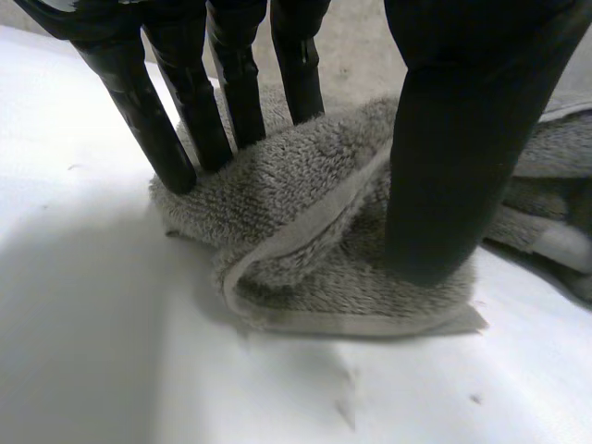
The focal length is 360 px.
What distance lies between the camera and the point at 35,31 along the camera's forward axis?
561 mm

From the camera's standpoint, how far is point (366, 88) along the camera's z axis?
76.2 cm

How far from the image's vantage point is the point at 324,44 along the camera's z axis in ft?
2.289

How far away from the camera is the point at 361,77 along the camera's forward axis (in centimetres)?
74.7

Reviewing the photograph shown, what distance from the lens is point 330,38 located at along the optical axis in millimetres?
695

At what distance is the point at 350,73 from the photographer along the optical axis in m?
0.738

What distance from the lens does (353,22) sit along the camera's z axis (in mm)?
691

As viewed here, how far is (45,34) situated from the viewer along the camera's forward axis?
1.849ft
